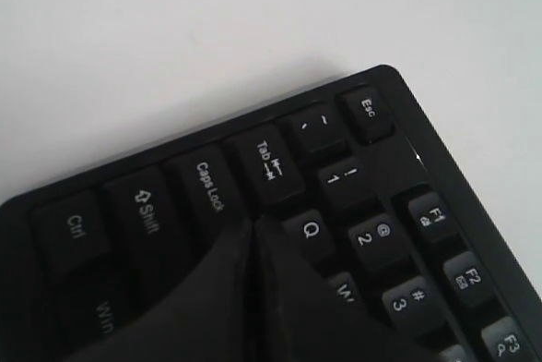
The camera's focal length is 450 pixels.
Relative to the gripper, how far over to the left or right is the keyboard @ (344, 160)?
Right 2.8cm
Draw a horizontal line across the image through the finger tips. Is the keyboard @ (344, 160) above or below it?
Above
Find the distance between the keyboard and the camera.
13.8cm
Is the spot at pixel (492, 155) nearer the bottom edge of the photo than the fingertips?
No
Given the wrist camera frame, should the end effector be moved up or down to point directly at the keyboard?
Up
